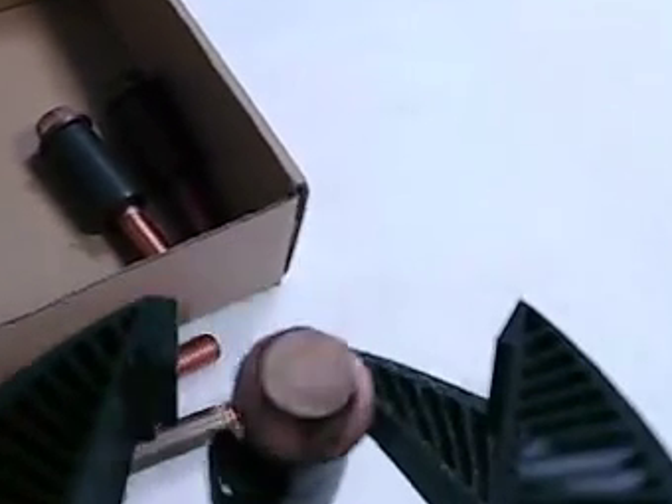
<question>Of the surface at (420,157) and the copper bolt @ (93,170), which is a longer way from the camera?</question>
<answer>the surface at (420,157)</answer>
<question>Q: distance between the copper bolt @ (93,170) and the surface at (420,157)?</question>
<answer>roughly 0.113 m</answer>
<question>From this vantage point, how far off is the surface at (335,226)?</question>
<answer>roughly 0.294 m</answer>
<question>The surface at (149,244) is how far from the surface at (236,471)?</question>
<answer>roughly 0.140 m</answer>
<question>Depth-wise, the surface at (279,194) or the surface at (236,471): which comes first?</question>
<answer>the surface at (236,471)</answer>
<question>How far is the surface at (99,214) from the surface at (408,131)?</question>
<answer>roughly 0.114 m</answer>
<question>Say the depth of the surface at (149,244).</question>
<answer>roughly 0.266 m</answer>
